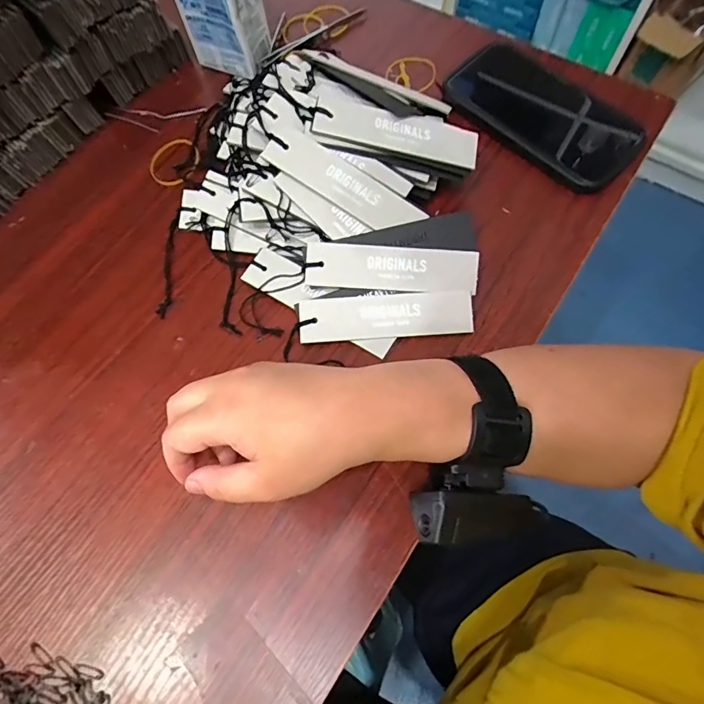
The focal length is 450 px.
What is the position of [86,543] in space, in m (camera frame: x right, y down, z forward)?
(-0.174, 0.125, 0.296)

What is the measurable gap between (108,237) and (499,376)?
13.30 inches

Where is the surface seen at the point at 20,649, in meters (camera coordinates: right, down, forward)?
(-0.203, 0.182, 0.276)

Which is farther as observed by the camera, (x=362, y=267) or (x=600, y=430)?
(x=362, y=267)

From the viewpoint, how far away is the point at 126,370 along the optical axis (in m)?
0.338

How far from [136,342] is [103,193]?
15.6 cm

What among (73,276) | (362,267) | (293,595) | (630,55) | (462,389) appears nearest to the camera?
(462,389)

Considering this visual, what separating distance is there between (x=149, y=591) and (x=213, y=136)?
0.345 meters

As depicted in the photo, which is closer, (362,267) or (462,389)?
(462,389)

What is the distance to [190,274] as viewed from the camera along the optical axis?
0.363 m

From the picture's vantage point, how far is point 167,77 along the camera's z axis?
1.467 feet

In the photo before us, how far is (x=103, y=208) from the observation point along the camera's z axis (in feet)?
1.303

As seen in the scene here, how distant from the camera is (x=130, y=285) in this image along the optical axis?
365 millimetres

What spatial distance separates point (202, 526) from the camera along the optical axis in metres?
0.294

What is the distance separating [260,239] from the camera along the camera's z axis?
0.355 meters

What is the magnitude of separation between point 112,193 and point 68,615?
1.081 feet

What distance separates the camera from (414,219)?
0.335 metres

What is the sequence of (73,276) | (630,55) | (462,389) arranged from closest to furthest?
(462,389)
(73,276)
(630,55)

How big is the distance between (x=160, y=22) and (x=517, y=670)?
0.579 m

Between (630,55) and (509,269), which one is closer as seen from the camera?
(509,269)

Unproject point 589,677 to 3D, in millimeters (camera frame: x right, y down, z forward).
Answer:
(124, 170, 236)

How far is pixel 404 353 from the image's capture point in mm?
330

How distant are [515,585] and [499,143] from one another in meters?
0.403
